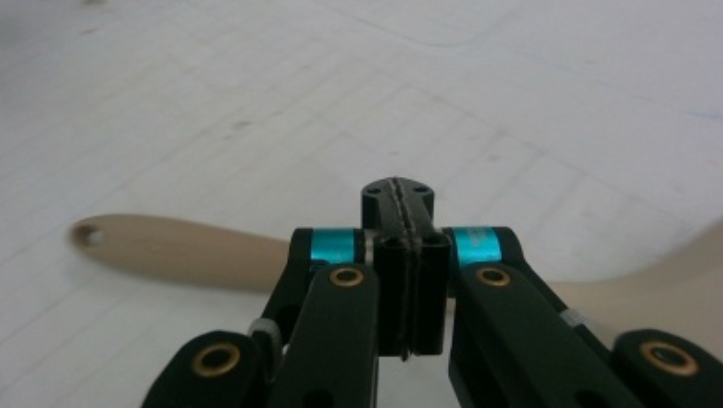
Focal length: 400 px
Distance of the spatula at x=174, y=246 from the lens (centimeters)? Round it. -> 16 cm.
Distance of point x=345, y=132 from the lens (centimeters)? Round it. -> 20 cm.
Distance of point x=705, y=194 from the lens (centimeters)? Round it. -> 15 cm.
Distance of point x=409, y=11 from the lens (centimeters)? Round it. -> 26 cm.
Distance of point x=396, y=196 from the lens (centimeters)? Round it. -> 9 cm.
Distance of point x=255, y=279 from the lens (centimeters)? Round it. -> 14 cm.
